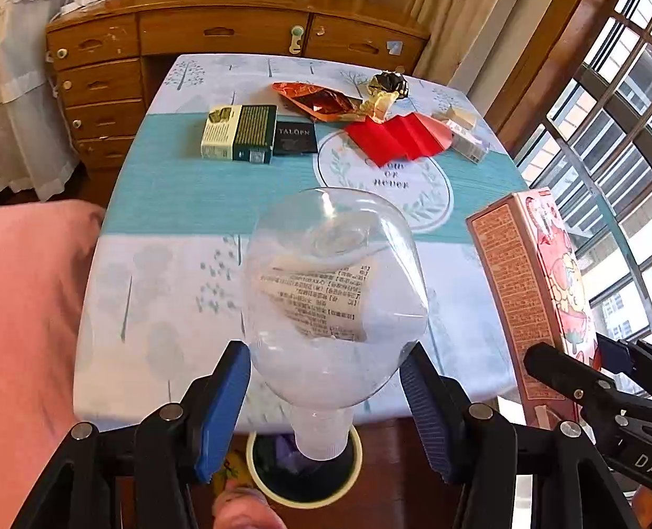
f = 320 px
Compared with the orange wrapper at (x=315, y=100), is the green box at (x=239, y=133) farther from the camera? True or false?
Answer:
false
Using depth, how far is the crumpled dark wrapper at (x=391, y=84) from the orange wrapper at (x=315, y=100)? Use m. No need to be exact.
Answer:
0.16 meters or so.
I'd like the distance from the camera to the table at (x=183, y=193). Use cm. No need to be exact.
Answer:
It's about 34 centimeters away.
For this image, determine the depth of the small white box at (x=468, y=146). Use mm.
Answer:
That's 478 millimeters.
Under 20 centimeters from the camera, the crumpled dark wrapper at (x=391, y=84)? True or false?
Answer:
false
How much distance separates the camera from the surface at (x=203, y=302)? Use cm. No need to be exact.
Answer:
I'd say 28 centimeters.
